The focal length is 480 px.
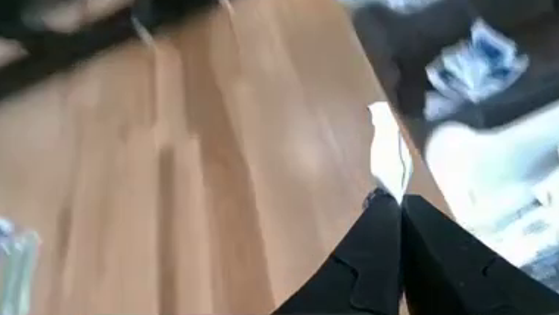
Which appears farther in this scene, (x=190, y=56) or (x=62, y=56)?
(x=62, y=56)

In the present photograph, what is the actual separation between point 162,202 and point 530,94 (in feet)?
1.031

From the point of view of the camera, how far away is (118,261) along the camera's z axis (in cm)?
41.9

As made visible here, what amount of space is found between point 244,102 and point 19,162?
0.274m

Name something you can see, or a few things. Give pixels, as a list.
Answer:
- white packet (389, 156)

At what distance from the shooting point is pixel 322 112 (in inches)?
16.49

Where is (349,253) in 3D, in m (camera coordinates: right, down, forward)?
(0.011, 0.015, 0.075)

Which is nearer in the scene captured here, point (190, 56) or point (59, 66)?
point (190, 56)

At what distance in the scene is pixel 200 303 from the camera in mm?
359

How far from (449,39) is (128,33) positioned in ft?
1.390

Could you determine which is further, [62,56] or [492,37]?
[62,56]

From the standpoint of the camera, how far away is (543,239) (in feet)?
0.795

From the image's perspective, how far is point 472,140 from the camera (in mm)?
261

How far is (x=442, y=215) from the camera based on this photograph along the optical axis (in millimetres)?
88

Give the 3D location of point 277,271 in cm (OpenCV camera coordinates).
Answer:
(0.0, 8.0, 34.5)

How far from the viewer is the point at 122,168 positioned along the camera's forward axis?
0.491 metres

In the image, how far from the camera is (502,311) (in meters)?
0.055

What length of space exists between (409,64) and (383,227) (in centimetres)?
33.1
